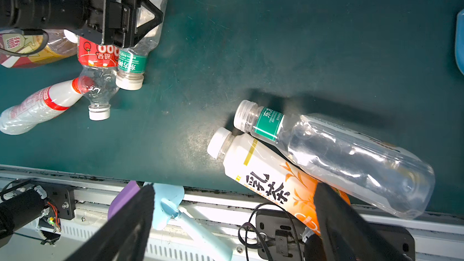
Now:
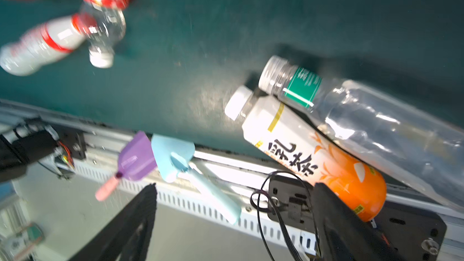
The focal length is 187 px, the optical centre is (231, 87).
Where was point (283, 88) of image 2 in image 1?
[253, 126]
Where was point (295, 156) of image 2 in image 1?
[269, 186]
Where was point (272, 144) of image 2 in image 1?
[249, 177]
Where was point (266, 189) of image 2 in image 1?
[253, 223]
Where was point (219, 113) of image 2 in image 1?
[204, 154]
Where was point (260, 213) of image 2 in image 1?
[249, 251]
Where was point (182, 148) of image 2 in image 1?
[172, 193]
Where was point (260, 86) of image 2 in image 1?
[235, 126]
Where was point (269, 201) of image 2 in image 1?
[257, 237]
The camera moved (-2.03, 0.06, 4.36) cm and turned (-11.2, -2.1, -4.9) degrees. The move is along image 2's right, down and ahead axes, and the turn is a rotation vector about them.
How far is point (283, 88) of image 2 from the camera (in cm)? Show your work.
Same point in image 1: (253, 126)
Lens distortion: small
Without the rotation = (253, 126) rotated by (11.2, 2.1, 4.9) degrees = (258, 91)
Shift in x = 258 − 283 = -25 px
Pixels from centre = 258 − 231 = 27 px
Depth = (focal length × move right − pixels from centre × move ahead) ÷ shift = (187 × (-2.03) − 27 × 4.36) ÷ (-25) = (-379.61 − 117.72) ÷ (-25) = -497.33 ÷ (-25) = 19.9 cm
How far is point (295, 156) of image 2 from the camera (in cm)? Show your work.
Same point in image 1: (269, 186)
Lens distortion: small, but non-square pixels can throw off triangulation
Estimated depth ≈ 20.0 cm
